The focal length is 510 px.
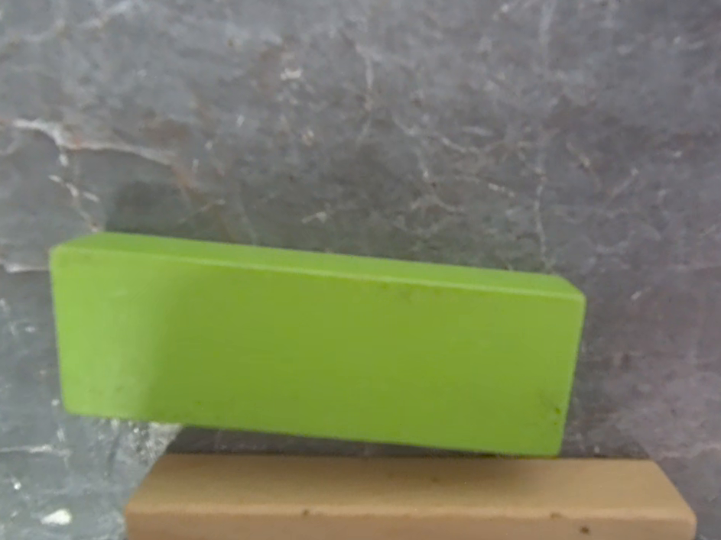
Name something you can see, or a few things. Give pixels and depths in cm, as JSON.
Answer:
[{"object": "green wooden block", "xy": [314, 347], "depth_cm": 7.8}]

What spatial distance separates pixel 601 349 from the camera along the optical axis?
0.088 m

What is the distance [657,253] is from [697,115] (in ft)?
0.070

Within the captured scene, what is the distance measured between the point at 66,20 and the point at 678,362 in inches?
4.48

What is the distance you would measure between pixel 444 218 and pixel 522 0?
0.033m

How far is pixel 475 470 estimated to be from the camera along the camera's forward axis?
0.290 feet

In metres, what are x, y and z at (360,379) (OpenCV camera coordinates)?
(0.000, 0.016, 0.078)

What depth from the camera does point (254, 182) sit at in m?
0.086

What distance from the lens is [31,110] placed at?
0.087m

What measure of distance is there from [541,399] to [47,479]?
93mm

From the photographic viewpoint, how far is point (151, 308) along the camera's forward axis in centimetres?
7.9

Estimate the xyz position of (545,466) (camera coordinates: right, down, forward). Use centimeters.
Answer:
(3.4, 3.3, 8.9)

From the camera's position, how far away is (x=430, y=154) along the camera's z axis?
0.083 metres

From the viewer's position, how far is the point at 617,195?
8.2 cm

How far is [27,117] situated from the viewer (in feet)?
0.286
